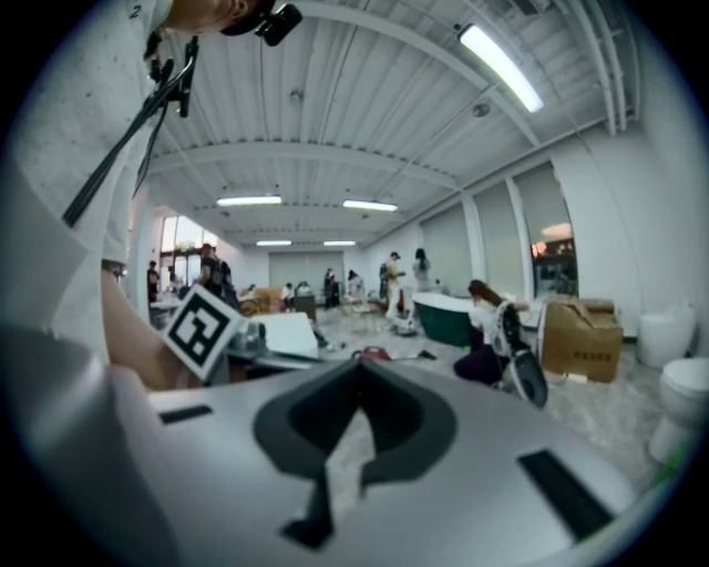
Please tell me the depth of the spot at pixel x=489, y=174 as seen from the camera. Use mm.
about 2330 millimetres

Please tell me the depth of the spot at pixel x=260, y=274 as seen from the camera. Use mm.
about 6268 millimetres

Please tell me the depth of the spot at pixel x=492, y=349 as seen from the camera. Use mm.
about 1049 millimetres

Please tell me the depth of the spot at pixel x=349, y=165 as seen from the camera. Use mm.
about 2523 millimetres

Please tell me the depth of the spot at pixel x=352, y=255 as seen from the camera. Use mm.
about 7000 millimetres

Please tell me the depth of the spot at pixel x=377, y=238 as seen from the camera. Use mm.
about 6119 millimetres

